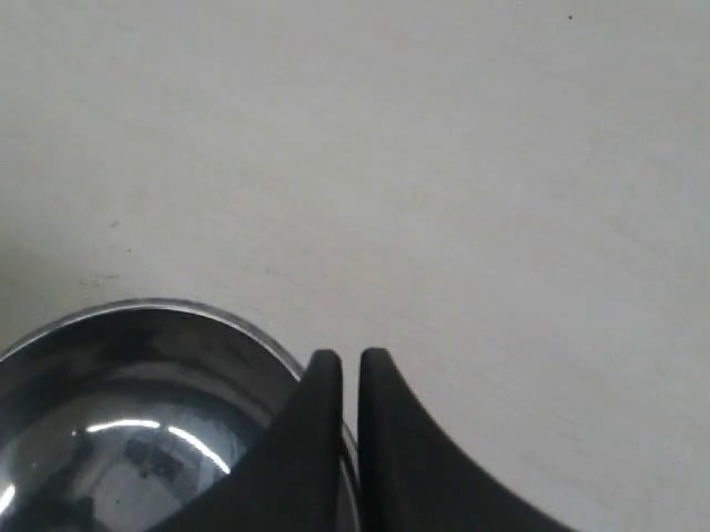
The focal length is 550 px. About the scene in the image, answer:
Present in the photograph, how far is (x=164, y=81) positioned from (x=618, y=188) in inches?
9.49

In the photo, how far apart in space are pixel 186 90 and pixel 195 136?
0.033m

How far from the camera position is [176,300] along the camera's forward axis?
0.794 ft

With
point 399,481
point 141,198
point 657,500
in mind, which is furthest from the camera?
point 141,198

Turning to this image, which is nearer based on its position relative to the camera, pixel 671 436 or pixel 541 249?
pixel 671 436

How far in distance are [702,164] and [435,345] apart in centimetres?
15.4

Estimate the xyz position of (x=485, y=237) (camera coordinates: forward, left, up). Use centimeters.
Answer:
(24.8, -6.0, 0.3)

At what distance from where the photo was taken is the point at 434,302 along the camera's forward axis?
0.773 ft

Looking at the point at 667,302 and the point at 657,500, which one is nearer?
the point at 657,500

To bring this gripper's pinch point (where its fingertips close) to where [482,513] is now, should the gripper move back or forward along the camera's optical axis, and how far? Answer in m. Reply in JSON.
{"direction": "back", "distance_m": 0.058}

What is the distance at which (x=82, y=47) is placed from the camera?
1.052 feet

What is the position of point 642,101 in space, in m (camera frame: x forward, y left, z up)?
(0.276, -0.145, 0.072)

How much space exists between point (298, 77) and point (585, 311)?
0.188 m

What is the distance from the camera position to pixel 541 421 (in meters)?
0.211

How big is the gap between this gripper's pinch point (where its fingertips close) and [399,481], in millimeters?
51

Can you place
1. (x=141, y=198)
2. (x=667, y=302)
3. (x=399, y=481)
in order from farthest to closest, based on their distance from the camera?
(x=141, y=198), (x=667, y=302), (x=399, y=481)

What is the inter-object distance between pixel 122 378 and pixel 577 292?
179 millimetres

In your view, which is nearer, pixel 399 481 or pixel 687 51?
pixel 399 481

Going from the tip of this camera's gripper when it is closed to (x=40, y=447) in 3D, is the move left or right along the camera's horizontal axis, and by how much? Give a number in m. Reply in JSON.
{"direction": "left", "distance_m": 0.089}

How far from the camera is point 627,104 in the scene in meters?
0.276

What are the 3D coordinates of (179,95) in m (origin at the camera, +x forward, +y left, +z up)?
(0.299, 0.095, 0.081)

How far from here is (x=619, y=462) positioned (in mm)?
202

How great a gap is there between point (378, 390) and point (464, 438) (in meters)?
0.129

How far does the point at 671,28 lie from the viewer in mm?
297

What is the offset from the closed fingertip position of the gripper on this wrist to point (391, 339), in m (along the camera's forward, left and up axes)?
(0.109, -0.016, -0.008)

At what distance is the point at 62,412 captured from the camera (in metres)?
0.161

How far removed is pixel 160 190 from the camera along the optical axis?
27.1cm
